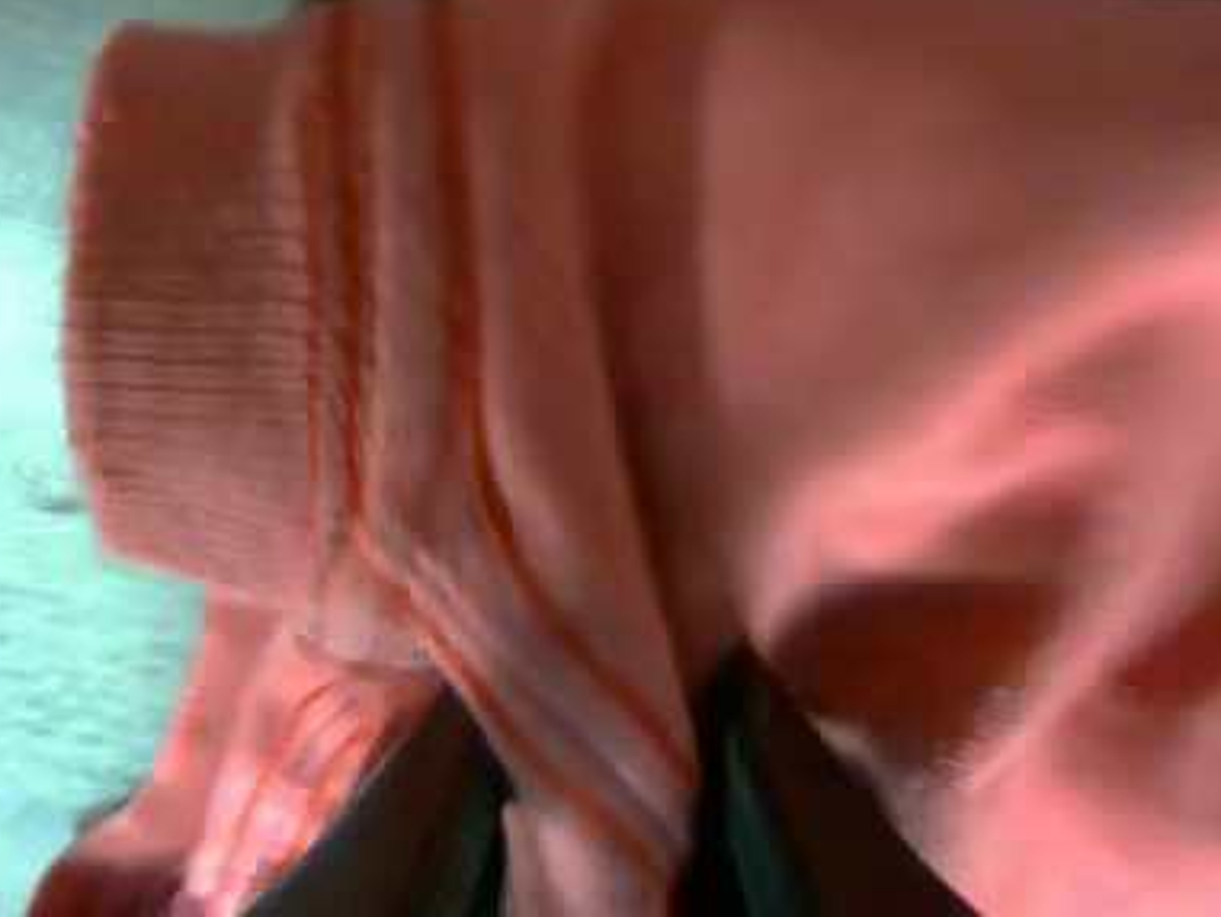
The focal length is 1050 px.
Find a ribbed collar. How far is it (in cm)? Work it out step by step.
Position in the image: (203, 309)
Edge pixels: (206, 33), (253, 599)
Size in the image = √((253 − 206)² + (599 − 33)²) = 568 px
Real size ≈ 4.8 cm
Depth = focal length × real size / size in the image = 1050 × 4.8 / 568 = 8.9 cm
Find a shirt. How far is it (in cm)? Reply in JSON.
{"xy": [1033, 309], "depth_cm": 8.5}
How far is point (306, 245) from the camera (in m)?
0.082
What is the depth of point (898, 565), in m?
0.098
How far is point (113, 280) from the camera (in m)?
0.084
